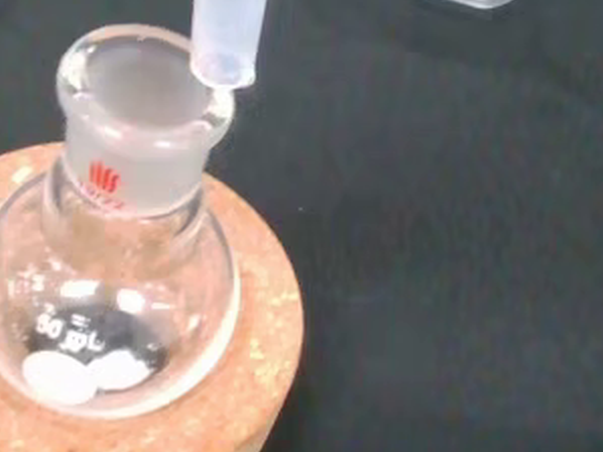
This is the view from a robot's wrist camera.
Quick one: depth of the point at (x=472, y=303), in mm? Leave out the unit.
299
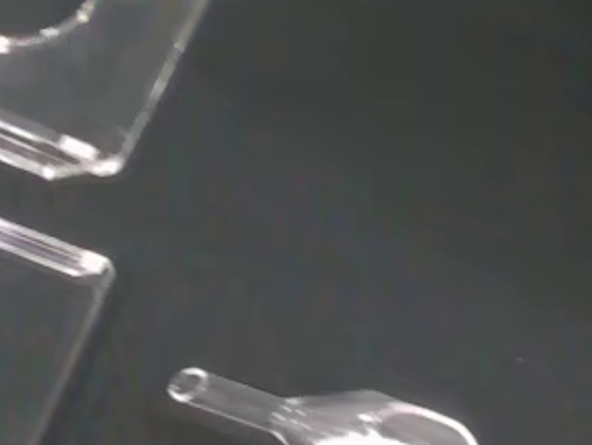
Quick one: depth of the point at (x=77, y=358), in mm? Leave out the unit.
419
